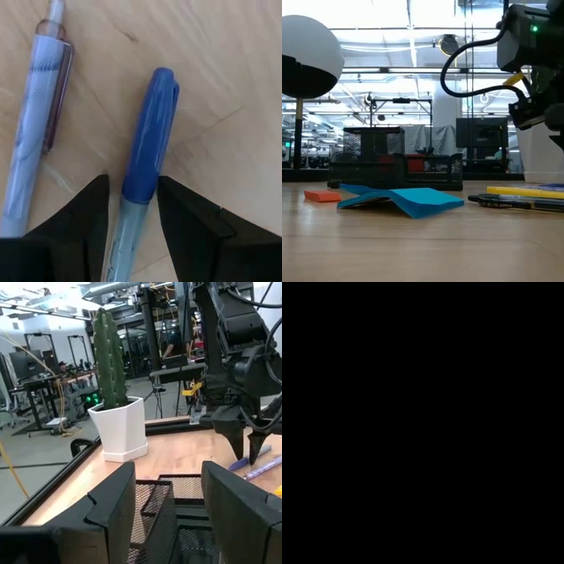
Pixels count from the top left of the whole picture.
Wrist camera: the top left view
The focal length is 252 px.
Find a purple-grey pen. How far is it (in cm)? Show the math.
Location: (35, 134)
Opposite edges: (19, 116), (57, 123)
Apparent span = sqrt((57 - 19)^2 + (123 - 116)^2) = 39 px
Physical span ≈ 1.4 cm
Distance = focal length * physical span / apparent span = 252 * 1.4 / 39 = 9.0 cm
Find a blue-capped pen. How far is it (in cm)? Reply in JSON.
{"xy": [149, 149], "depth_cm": 9.5}
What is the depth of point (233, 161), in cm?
10.4
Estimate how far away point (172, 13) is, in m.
0.089
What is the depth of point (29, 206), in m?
0.108
